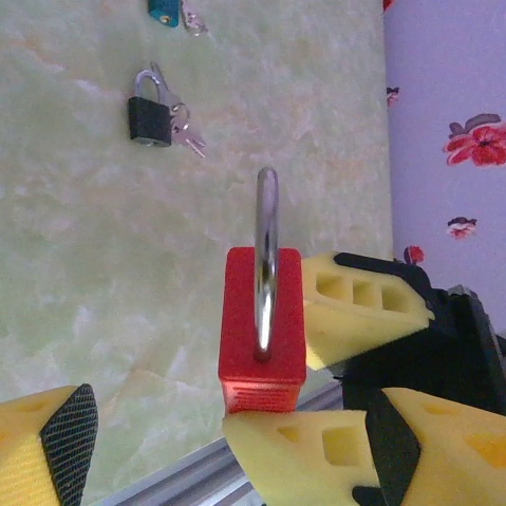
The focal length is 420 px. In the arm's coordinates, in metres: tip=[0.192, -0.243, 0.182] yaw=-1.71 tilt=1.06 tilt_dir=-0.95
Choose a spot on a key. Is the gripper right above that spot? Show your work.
Key: at (182, 134)
Where the gripper would land: (226, 380)
Error right in the image ≈ 0.138 m (measured in the arm's xy plane; from this camera angle, the point appears left of the landing spot)
Error up in the image ≈ 0.150 m
Image right, in the arm's axes = (cos(yaw), sin(yaw)) = (cos(-1.71), sin(-1.71)) = (-0.139, -0.990)
Image up, in the arm's axes = (-sin(yaw), cos(yaw)) = (0.990, -0.139)
Move = error right × image right + error up × image up = 0.138 × (-0.139, -0.990) + 0.150 × (0.990, -0.139) = (0.129, -0.157) m
New position = tip + move = (0.192, -0.243) + (0.129, -0.157) = (0.321, -0.400) m
Distance to move = √(0.129² + (-0.157)²) = 0.203 m
Lined up (within 0.02 m)? 0.203 ≥ 0.02, so no
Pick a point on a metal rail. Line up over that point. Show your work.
Metal rail: at (187, 475)
Where the gripper would land: (226, 380)
Error right in the image ≈ 0.164 m (measured in the arm's xy plane; from this camera angle, the point appears left of the landing spot)
Error up in the image ≈ -0.108 m
Image right, in the arm's axes = (cos(yaw), sin(yaw)) = (cos(-1.71), sin(-1.71)) = (-0.139, -0.990)
Image up, in the arm's axes = (-sin(yaw), cos(yaw)) = (0.990, -0.139)
Move = error right × image right + error up × image up = 0.164 × (-0.139, -0.990) + (-0.108) × (0.990, -0.139) = (-0.130, -0.147) m
New position = tip + move = (0.192, -0.243) + (-0.130, -0.147) = (0.062, -0.390) m
Distance to move = √((-0.130)² + (-0.147)²) = 0.196 m
Lined up before moving (within 0.02 m)? 0.196 ≥ 0.02, so no
